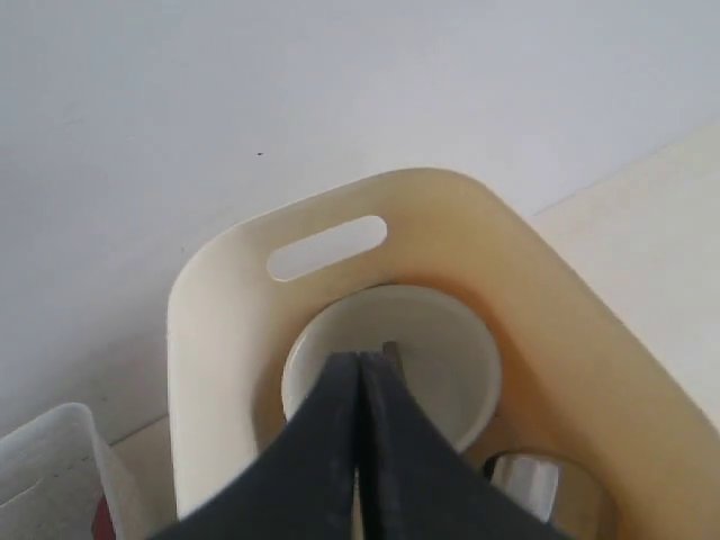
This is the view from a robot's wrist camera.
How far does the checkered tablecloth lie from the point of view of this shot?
no checkered tablecloth visible
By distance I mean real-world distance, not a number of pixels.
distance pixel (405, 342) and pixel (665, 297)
about 18.4 cm
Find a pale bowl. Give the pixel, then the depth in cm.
(450, 350), 36.3 cm
